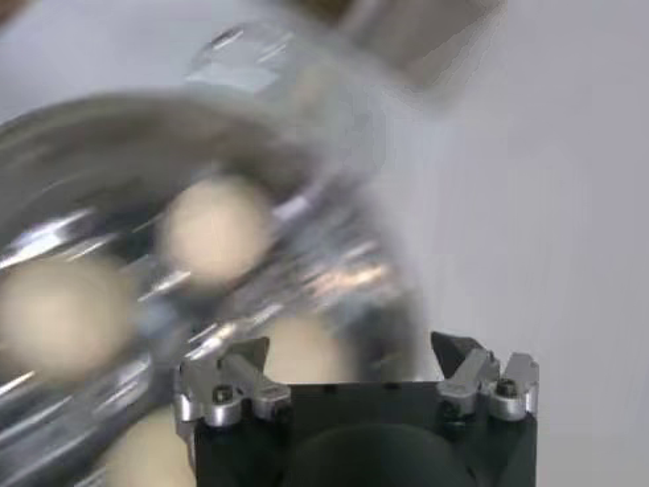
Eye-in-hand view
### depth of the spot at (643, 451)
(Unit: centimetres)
Maybe 37.1 cm.

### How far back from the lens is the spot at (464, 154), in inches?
Somewhere near 20.6 in.

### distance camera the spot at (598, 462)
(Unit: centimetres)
The camera is 37.5 cm from the spot at (598, 462).

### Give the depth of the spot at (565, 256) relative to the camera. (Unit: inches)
Depth: 17.4 in.

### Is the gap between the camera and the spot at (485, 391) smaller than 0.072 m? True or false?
false

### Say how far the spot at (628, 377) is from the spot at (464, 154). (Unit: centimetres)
Around 29.1 cm.

